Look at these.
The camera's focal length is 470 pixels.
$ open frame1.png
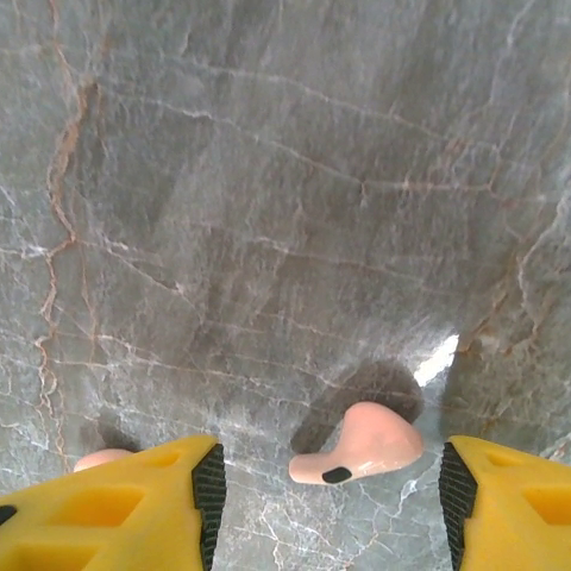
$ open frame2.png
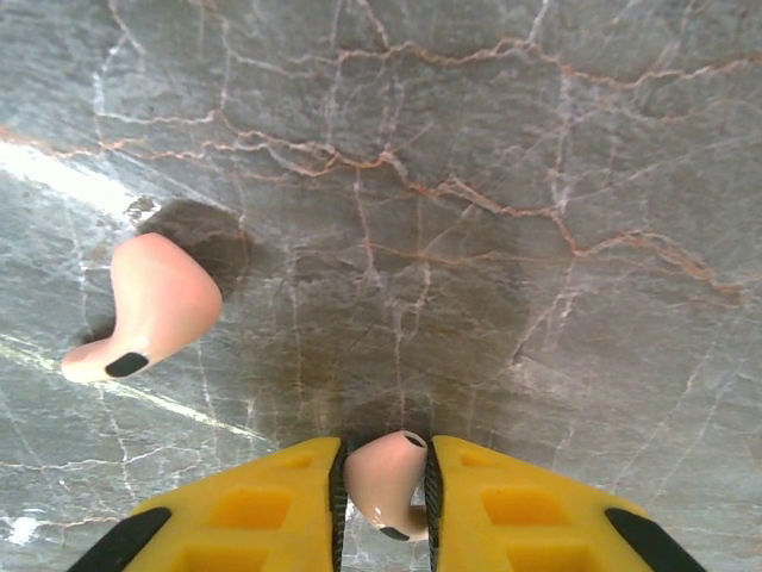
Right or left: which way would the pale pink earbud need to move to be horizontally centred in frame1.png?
Left.
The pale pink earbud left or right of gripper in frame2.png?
Left.
